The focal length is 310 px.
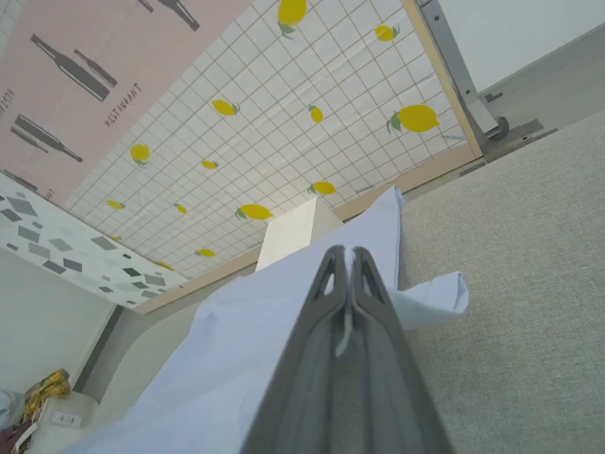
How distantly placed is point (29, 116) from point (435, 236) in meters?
1.108

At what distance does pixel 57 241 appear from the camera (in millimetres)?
1335

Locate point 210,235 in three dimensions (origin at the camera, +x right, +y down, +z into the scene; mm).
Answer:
(-335, 31, 1196)

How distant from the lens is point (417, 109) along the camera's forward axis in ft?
2.409

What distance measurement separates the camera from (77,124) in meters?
0.903

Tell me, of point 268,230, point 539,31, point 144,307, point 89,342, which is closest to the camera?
point 539,31

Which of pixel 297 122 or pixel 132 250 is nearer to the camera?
pixel 297 122

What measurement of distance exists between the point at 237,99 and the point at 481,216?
67.9cm

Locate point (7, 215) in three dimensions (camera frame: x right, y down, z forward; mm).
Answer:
(-1107, -44, 1246)

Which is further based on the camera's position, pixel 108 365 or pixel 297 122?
pixel 108 365

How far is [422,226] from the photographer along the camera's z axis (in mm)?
324

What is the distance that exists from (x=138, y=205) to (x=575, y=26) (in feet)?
4.582

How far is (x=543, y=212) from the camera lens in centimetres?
24.0

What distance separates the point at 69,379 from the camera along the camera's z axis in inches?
70.23

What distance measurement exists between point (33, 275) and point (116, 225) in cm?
104.7

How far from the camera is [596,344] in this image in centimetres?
16.6

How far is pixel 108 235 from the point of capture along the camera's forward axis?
4.150 ft

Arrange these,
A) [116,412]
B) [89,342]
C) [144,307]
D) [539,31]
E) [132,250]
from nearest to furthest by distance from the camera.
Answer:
[116,412] < [539,31] < [132,250] < [144,307] < [89,342]

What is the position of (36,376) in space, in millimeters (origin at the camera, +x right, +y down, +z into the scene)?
(-1374, 777, 1701)

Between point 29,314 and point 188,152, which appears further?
point 29,314

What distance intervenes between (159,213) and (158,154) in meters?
0.259

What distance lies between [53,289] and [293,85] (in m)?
1.930

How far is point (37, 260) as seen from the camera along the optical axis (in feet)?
4.795
